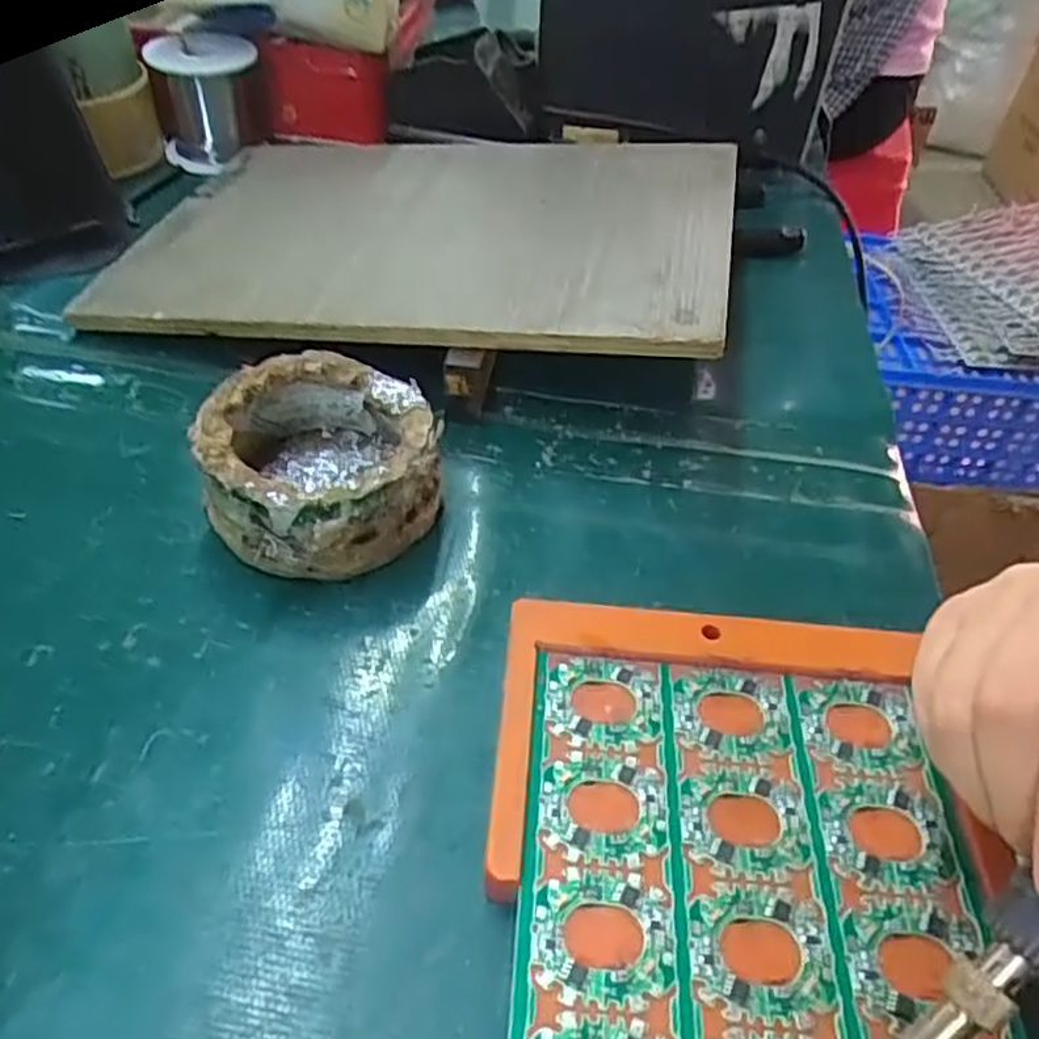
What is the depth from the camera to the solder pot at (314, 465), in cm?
30.9
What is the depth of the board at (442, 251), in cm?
42.3
